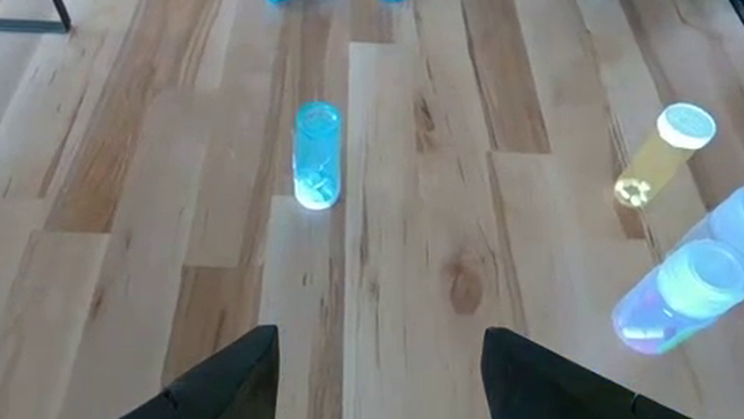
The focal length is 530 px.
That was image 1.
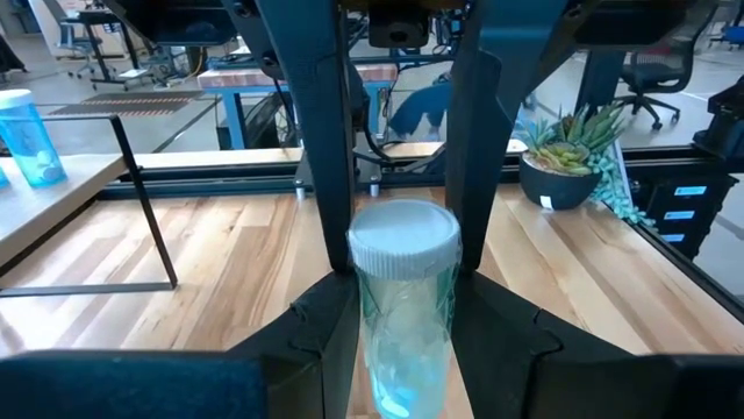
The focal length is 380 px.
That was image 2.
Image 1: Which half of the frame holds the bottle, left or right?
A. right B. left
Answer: A
